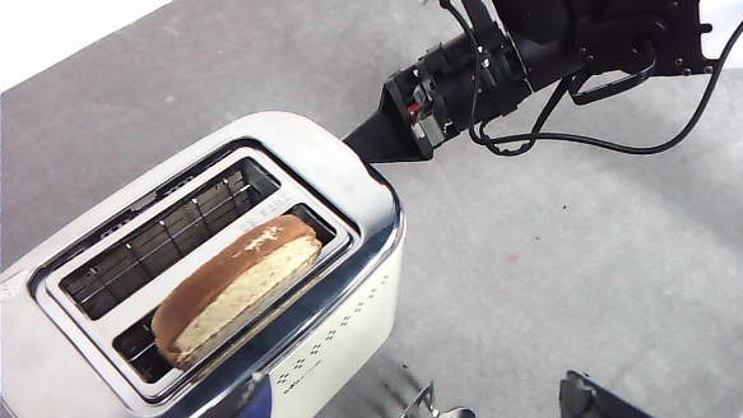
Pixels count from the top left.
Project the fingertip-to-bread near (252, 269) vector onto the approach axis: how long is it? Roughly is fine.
17cm
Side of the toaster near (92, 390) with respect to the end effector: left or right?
Left
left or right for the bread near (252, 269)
Left
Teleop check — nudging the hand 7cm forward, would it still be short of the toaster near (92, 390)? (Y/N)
Y
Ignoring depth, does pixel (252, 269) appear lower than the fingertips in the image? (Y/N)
N
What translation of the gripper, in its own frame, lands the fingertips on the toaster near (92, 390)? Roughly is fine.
Left by 17cm, down by 10cm, forward by 16cm
